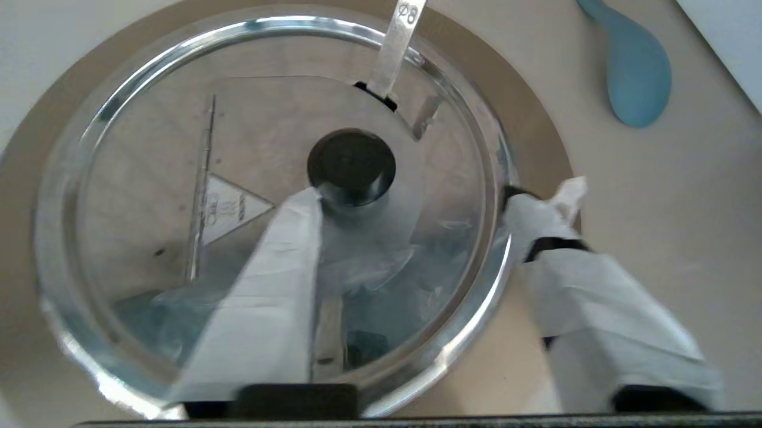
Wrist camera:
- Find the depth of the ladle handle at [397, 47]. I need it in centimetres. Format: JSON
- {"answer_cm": 21.6}
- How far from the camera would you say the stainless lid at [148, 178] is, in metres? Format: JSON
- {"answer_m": 0.206}
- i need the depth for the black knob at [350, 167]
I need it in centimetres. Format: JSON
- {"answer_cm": 19.3}
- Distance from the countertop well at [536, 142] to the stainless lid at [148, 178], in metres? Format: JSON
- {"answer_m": 0.223}
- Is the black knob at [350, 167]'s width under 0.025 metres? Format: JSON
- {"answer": false}
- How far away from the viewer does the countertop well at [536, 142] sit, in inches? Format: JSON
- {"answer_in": 9.2}
